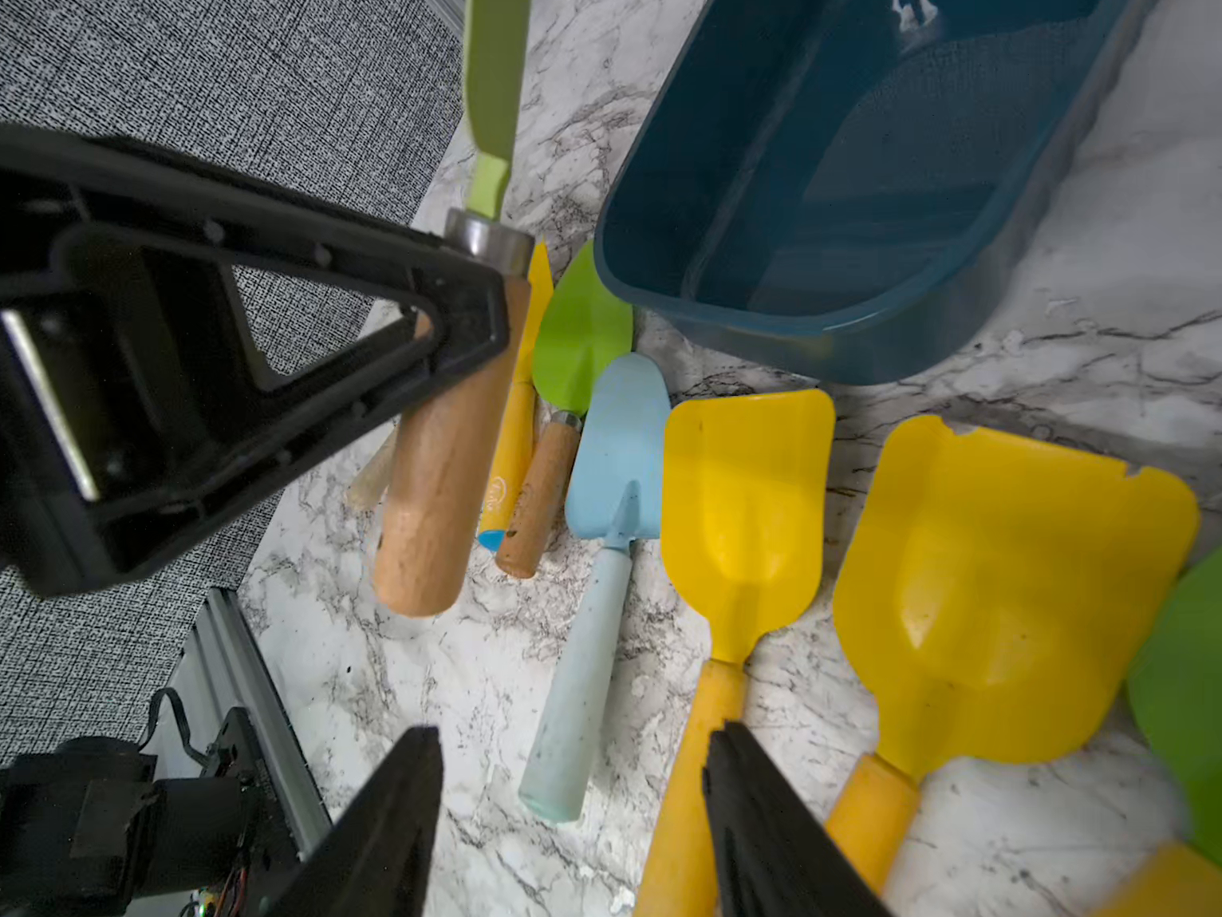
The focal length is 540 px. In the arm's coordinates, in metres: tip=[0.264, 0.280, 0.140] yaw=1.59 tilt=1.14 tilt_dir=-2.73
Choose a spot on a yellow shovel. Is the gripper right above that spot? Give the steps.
Yellow shovel: at (1015, 559)
Spot straight below the gripper: (822, 777)
Gap right in the picture ~ 0.072 m
Gap up in the picture ~ 0.051 m
Picture right, in the arm's axes = (cos(yaw), sin(yaw)) = (cos(1.59), sin(1.59)) = (-0.019, 1.000)
Picture up, in the arm's axes = (-sin(yaw), cos(yaw)) = (-1.000, -0.019)
Move = gap right * picture right + gap up * picture up = 0.072 * (-0.019, 1.000) + 0.051 * (-1.000, -0.019) = (-0.052, 0.071) m
Goal = tip + move = (0.264, 0.280) + (-0.052, 0.071) = (0.212, 0.351) m
Length of the move = sqrt((-0.052)**2 + 0.071**2) = 0.088 m
Lined up (within 0.02 m)? 0.088 >= 0.02, so no
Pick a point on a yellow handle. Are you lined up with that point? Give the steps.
Yellow handle: at (679, 885)
Spot straight below the gripper: (822, 777)
Gap right in the picture ~ -0.043 m
Gap up in the picture ~ -0.028 m
Picture right, in the arm's axes = (cos(yaw), sin(yaw)) = (cos(1.59), sin(1.59)) = (-0.019, 1.000)
Picture up, in the arm's axes = (-sin(yaw), cos(yaw)) = (-1.000, -0.019)
Move = gap right * picture right + gap up * picture up = -0.043 * (-0.019, 1.000) + (-0.028) * (-1.000, -0.019) = (0.029, -0.042) m
Goal = tip + move = (0.264, 0.280) + (0.029, -0.042) = (0.293, 0.238) m
Length of the move = sqrt(0.029**2 + (-0.042)**2) = 0.051 m
Lined up (within 0.02 m)? 0.051 >= 0.02, so no
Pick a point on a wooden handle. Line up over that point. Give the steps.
Wooden handle: at (541, 500)
Spot straight below the gripper: (822, 777)
Gap right in the picture ~ -0.108 m
Gap up in the picture ~ 0.120 m
Picture right, in the arm's axes = (cos(yaw), sin(yaw)) = (cos(1.59), sin(1.59)) = (-0.019, 1.000)
Picture up, in the arm's axes = (-sin(yaw), cos(yaw)) = (-1.000, -0.019)
Move = gap right * picture right + gap up * picture up = -0.108 * (-0.019, 1.000) + 0.120 * (-1.000, -0.019) = (-0.118, -0.110) m
Goal = tip + move = (0.264, 0.280) + (-0.118, -0.110) = (0.146, 0.170) m
Length of the move = sqrt((-0.118)**2 + (-0.110)**2) = 0.161 m
Lined up to begin with (within 0.02 m)? 0.161 >= 0.02, so no
